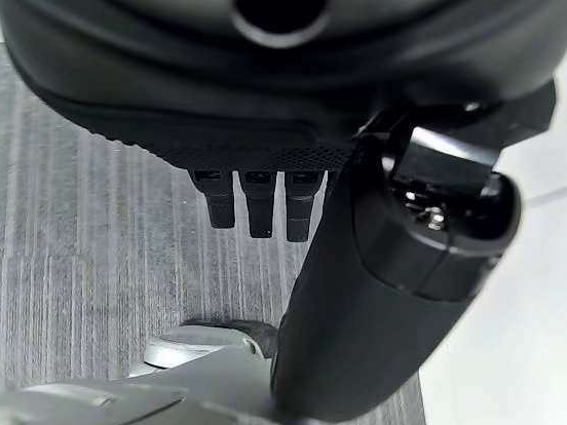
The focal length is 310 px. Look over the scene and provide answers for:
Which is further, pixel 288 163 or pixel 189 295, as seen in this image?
pixel 189 295

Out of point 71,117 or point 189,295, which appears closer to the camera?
point 71,117

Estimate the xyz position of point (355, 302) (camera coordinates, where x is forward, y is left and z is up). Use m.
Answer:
(0.067, -0.016, -0.020)

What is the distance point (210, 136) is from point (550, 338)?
0.490m

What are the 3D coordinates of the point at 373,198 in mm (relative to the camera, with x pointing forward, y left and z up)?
(60, -17, 3)

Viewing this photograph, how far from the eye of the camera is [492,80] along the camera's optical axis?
5.2cm

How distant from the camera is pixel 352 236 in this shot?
0.064m

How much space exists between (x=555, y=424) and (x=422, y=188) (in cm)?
49.9

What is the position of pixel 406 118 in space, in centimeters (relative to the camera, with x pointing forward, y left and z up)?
(5.9, -2.3, 1.7)

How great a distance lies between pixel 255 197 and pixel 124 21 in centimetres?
9.5

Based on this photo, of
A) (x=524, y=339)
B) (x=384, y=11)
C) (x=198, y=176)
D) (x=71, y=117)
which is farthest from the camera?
(x=524, y=339)

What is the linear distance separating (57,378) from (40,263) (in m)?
0.186

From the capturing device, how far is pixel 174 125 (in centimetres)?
6.4

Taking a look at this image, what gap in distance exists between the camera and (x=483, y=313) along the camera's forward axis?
1.531ft

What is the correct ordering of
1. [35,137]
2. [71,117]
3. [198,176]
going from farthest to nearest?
1. [35,137]
2. [198,176]
3. [71,117]

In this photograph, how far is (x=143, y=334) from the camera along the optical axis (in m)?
0.520

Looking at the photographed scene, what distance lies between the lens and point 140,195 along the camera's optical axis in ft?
1.835

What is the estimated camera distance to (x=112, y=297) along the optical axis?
1.709 ft

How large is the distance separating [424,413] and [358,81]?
714 millimetres

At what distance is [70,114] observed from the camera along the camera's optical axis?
64 mm

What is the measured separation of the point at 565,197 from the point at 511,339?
0.664 feet

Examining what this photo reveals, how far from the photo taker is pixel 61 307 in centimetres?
50.4

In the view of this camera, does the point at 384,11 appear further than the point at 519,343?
No
